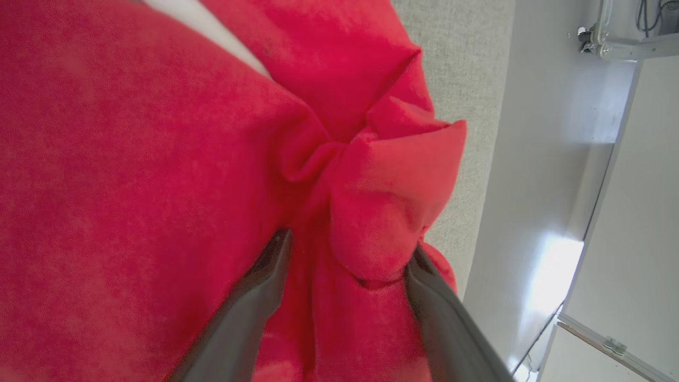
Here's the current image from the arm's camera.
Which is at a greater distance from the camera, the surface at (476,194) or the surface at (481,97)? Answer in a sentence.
For the surface at (476,194) versus the surface at (481,97), the deeper object is the surface at (476,194).

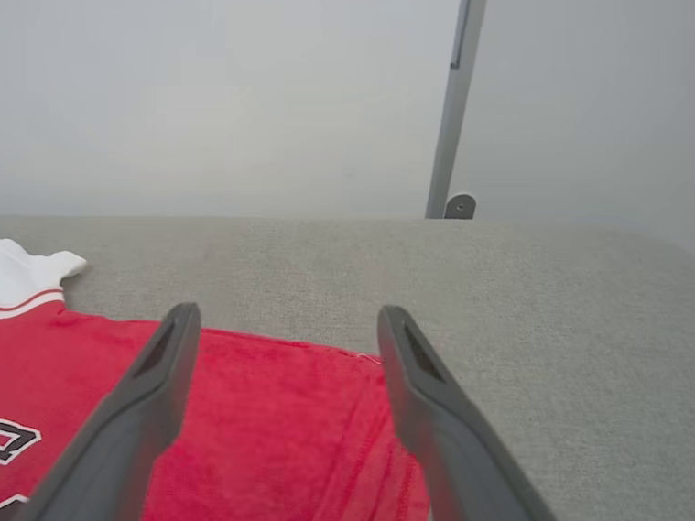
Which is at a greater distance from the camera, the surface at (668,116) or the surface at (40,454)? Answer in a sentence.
For the surface at (668,116) versus the surface at (40,454), the deeper object is the surface at (668,116).

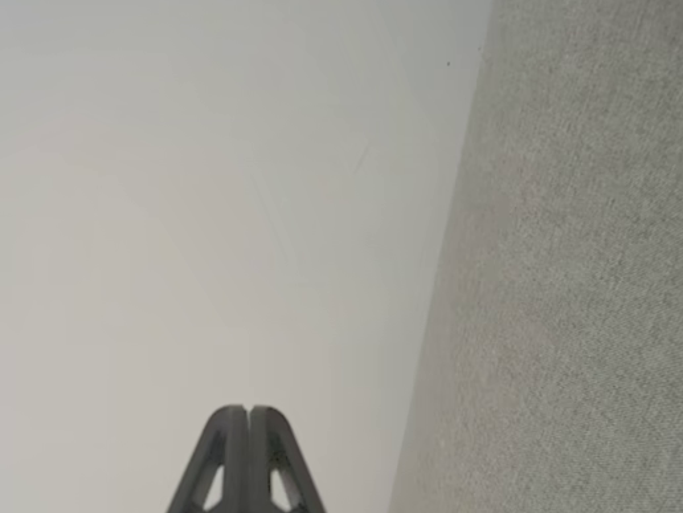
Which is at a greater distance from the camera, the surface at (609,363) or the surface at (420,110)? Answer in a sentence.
For the surface at (609,363) versus the surface at (420,110), the deeper object is the surface at (420,110).

